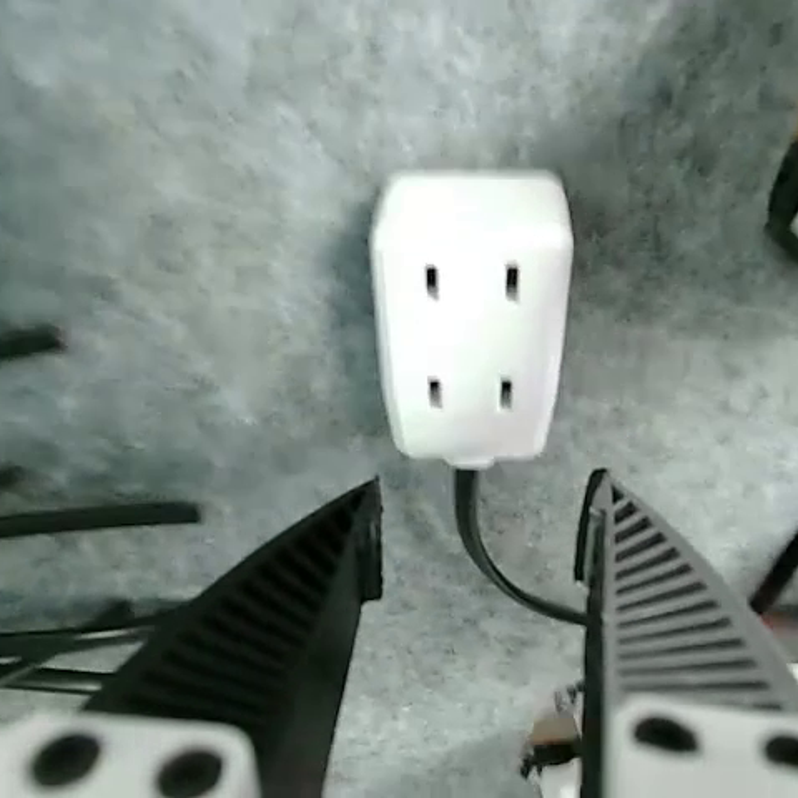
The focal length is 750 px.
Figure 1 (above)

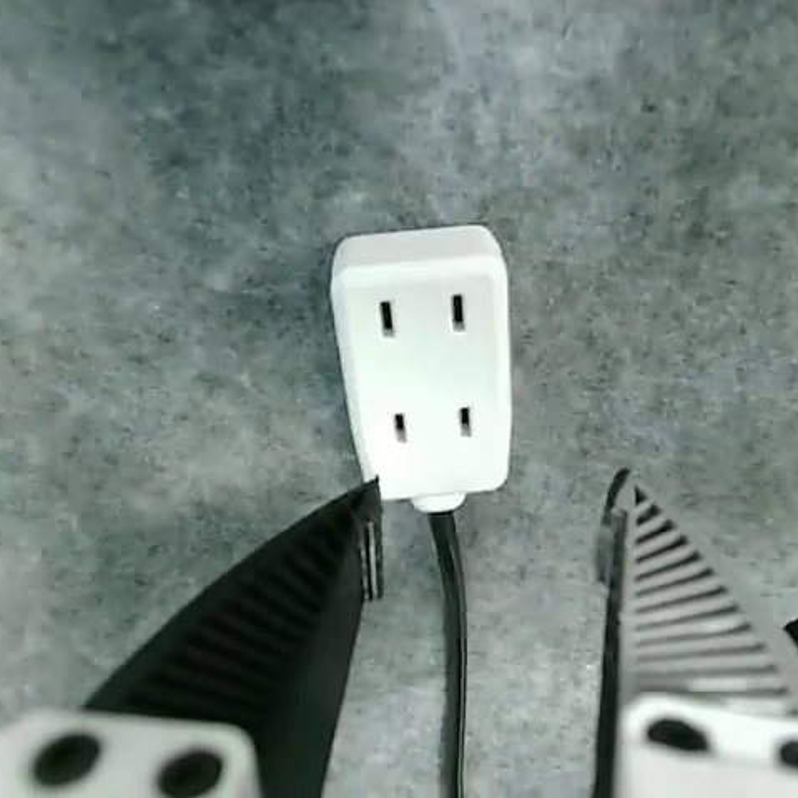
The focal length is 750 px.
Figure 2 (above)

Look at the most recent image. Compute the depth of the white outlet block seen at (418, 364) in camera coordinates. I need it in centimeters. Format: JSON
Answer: {"estimate_cm": 13.3}
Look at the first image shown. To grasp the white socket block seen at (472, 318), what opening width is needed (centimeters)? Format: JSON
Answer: {"estimate_cm": 3.0}
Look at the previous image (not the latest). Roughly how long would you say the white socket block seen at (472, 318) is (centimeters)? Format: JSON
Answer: {"estimate_cm": 5.4}
